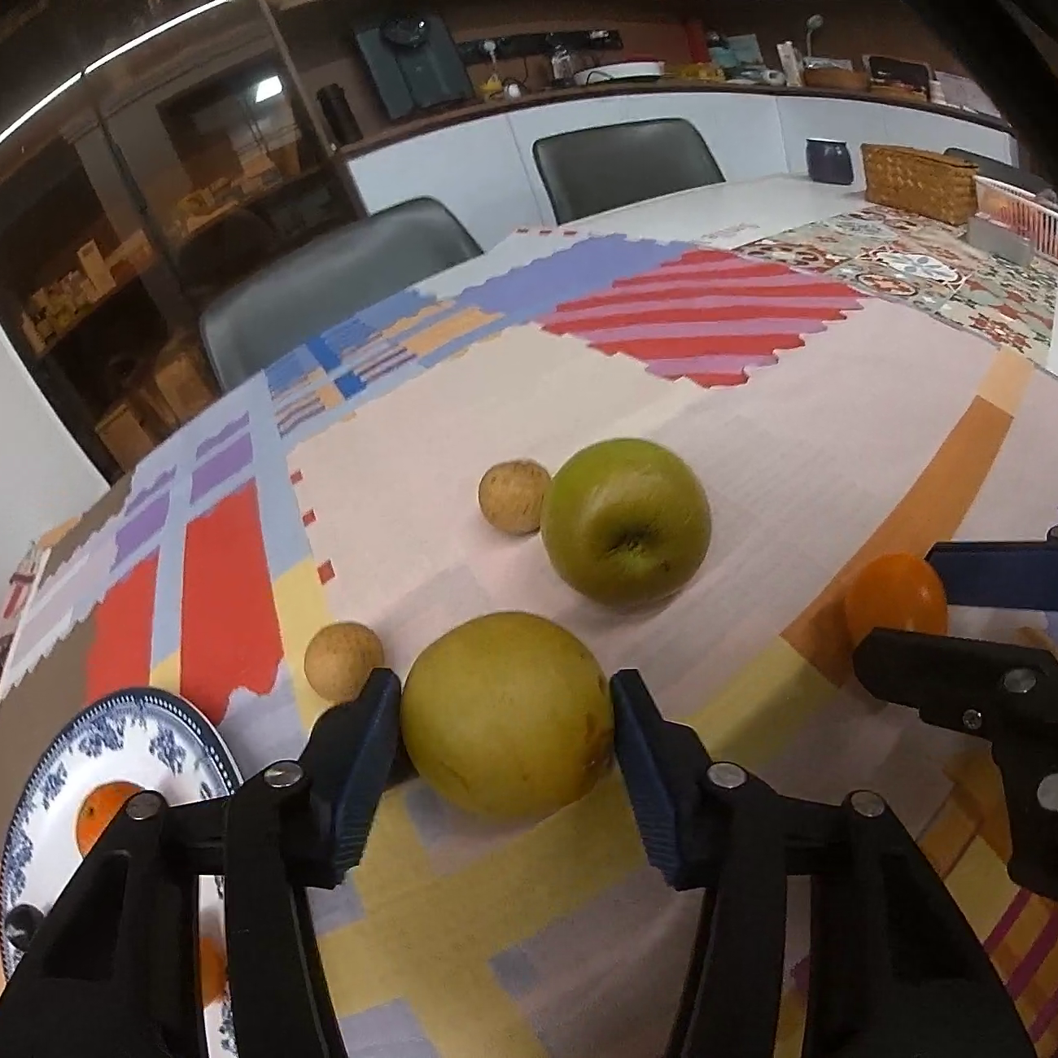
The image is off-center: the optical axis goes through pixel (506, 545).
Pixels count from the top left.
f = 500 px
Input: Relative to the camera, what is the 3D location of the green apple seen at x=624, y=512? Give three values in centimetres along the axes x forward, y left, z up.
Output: [12.3, -3.0, 1.0]
